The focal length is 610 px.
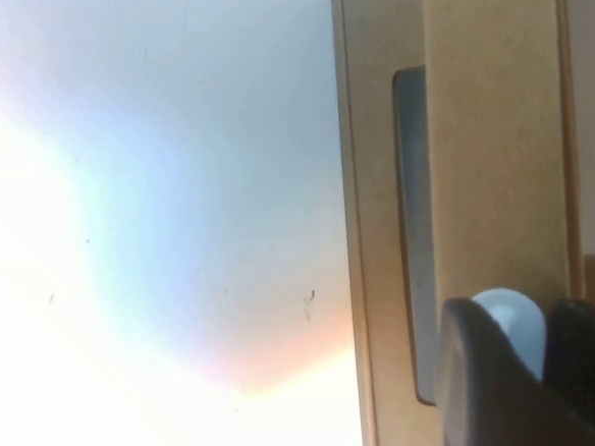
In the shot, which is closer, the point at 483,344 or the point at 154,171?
the point at 483,344

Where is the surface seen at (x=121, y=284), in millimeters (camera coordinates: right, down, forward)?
(-59, 21, 205)

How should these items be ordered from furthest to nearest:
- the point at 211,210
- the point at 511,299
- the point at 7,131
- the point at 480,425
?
the point at 211,210
the point at 7,131
the point at 511,299
the point at 480,425

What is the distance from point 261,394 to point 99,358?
94 millimetres

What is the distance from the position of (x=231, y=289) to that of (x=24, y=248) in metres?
0.097

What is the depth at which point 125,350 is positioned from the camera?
20.5cm

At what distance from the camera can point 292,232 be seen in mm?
297

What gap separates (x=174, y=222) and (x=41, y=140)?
0.197ft

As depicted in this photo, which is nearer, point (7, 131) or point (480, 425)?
point (480, 425)

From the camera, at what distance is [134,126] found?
21.3 centimetres

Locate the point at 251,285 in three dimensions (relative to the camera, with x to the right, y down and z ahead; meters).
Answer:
(-0.020, 0.027, 0.267)

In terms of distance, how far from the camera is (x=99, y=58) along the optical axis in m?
0.202

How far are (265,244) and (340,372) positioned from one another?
99 millimetres

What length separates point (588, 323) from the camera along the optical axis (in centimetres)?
10.1

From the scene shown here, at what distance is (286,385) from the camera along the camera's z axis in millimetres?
288

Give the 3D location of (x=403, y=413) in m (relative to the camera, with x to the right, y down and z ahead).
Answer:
(0.059, 0.106, 0.345)

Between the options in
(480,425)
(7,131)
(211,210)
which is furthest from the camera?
(211,210)

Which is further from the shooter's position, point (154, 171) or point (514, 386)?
point (154, 171)

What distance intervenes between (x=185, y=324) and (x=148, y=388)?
0.028m

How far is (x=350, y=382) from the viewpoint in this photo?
0.343 meters

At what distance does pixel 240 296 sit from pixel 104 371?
7.6 cm

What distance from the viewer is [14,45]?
177mm

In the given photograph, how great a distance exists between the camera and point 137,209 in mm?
212
